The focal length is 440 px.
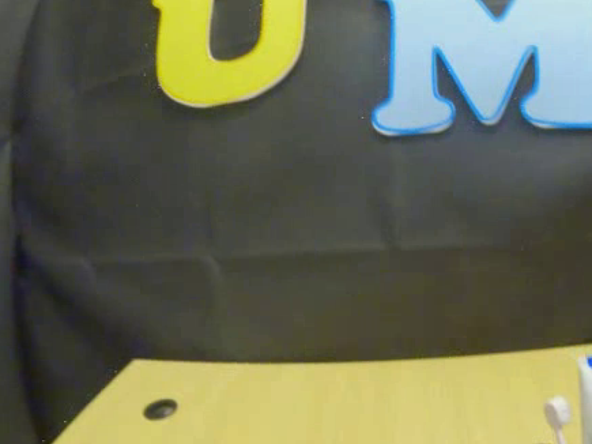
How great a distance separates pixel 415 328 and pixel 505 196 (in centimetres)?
29.2

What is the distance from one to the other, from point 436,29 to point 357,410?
0.67m

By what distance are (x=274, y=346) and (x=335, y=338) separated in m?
0.12

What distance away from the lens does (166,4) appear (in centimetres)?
75.7

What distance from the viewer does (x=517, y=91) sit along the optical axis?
58.4 centimetres

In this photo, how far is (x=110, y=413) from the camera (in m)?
0.68

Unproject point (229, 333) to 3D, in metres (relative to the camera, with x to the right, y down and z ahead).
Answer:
(-0.137, 0.227, 0.801)

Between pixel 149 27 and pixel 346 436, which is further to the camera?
pixel 149 27

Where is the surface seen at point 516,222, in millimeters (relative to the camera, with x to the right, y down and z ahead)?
(339, -4, 613)

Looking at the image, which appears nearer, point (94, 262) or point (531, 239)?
point (531, 239)

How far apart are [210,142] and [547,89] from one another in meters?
0.56

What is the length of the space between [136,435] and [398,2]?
0.87 meters

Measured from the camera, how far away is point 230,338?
80.3cm

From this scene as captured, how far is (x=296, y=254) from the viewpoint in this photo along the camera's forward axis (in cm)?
73.6

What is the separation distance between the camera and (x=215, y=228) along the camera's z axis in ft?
2.54

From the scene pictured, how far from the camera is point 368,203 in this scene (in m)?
0.69

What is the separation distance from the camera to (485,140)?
2.014 ft

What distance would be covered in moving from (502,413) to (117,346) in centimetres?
82.0

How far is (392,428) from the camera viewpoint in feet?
1.74

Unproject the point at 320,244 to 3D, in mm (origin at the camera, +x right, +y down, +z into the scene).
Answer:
(40, 42, 721)
